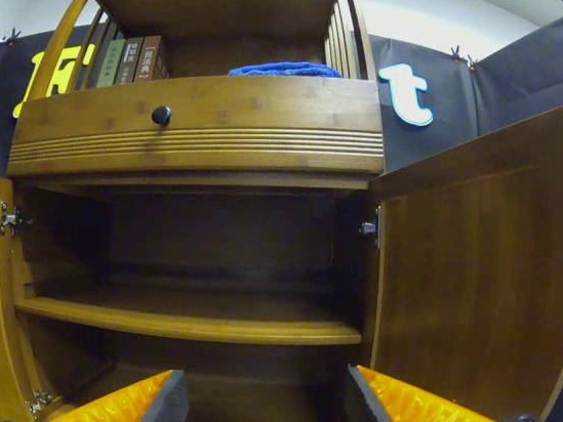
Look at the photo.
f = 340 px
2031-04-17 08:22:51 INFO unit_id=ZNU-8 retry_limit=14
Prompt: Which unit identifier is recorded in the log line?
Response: The recorded unit identifier is ZNU-8.

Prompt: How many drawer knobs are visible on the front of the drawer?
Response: One knob

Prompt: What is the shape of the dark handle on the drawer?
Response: Round

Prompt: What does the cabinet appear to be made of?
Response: Wood

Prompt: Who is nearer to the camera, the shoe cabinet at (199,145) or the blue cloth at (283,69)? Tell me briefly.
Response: The shoe cabinet sits closer.

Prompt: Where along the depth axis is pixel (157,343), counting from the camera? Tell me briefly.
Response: I'd estimate 717 millimetres.

